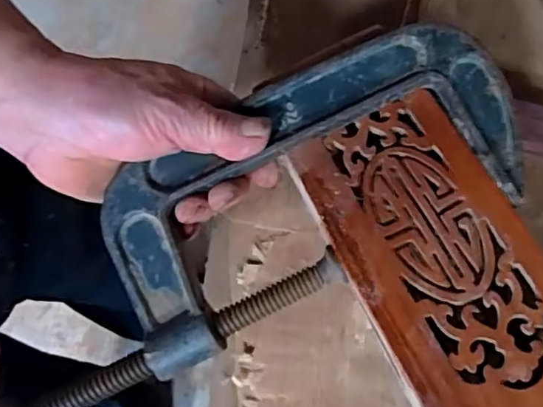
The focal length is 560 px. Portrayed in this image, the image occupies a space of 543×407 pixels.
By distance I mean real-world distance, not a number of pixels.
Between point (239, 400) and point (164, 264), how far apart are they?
153 millimetres

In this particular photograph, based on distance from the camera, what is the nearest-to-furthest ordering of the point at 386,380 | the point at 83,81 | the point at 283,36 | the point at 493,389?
1. the point at 493,389
2. the point at 83,81
3. the point at 386,380
4. the point at 283,36

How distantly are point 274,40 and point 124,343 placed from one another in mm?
834

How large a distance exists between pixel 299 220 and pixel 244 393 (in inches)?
5.13

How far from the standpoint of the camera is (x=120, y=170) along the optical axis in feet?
1.067

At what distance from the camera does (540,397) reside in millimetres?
253

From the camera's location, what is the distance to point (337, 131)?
329 mm

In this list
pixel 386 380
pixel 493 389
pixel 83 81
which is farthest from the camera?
pixel 386 380

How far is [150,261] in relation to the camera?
0.325 meters

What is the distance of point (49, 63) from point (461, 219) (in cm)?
22.2

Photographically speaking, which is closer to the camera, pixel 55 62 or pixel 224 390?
pixel 55 62

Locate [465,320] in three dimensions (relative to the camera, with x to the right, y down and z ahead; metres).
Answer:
(0.096, 0.058, 0.274)

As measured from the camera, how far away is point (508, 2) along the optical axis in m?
0.472

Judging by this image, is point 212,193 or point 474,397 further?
point 212,193

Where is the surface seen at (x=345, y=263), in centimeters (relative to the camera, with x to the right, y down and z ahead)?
(4.0, 3.1, 30.1)

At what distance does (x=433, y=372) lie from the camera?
0.270 meters

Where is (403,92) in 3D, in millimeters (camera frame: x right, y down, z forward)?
(76, -64, 313)

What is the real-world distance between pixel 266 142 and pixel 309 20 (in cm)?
23.4

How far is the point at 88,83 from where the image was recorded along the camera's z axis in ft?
0.946

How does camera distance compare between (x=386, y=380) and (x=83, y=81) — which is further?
(x=386, y=380)

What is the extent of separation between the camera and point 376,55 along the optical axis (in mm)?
319

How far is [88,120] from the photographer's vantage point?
0.287 metres

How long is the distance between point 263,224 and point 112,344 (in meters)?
0.815
